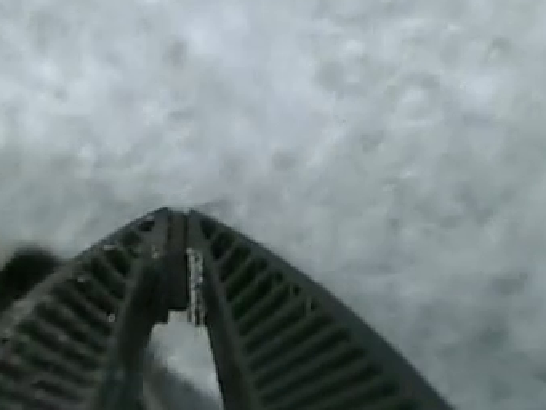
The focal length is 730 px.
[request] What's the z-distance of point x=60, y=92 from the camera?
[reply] Approx. 11.1cm
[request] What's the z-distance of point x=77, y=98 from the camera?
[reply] Approx. 11.1cm
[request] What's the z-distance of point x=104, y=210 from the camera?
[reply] Approx. 11.8cm
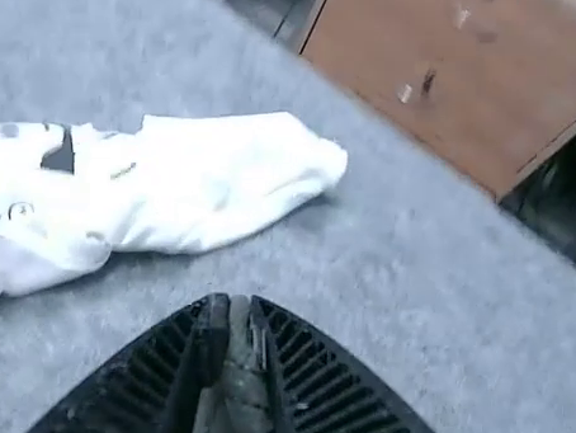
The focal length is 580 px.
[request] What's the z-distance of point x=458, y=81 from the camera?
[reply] Approx. 99.0cm
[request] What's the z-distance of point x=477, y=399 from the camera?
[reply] Approx. 30.2cm
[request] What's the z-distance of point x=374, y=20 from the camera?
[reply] Approx. 97.1cm
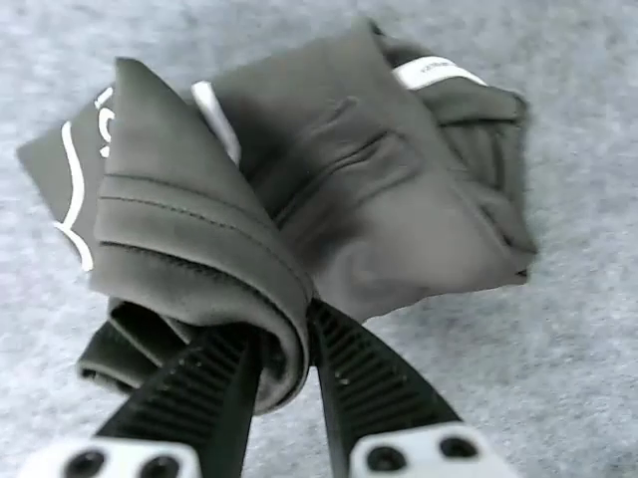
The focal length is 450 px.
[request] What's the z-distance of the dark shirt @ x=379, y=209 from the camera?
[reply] Approx. 17.9cm
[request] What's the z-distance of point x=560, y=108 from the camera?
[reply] Approx. 19.6cm
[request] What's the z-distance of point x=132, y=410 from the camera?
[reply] Approx. 8.5cm
